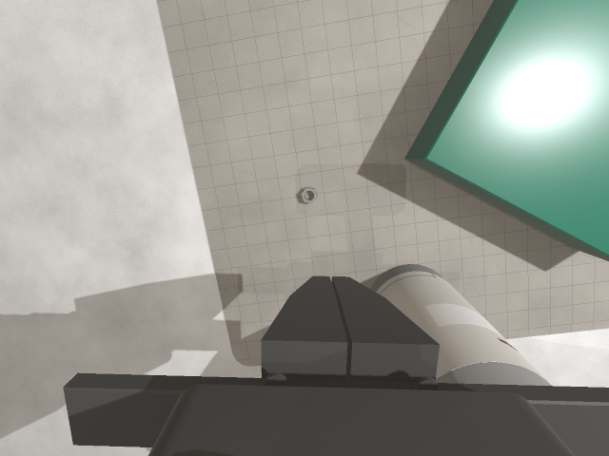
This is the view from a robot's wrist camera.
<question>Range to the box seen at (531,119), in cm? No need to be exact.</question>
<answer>17 centimetres.</answer>
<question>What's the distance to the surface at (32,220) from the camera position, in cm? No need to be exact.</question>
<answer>24 centimetres.</answer>
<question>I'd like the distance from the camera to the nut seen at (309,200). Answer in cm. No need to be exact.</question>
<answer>22 centimetres.</answer>
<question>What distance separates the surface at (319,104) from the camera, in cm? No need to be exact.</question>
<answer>22 centimetres.</answer>
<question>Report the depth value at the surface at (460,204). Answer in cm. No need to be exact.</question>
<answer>22 centimetres.</answer>
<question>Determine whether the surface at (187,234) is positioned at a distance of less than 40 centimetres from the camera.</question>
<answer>Yes.</answer>
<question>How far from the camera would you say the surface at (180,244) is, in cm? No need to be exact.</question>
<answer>24 centimetres.</answer>
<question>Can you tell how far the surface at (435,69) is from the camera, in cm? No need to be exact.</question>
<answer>21 centimetres.</answer>
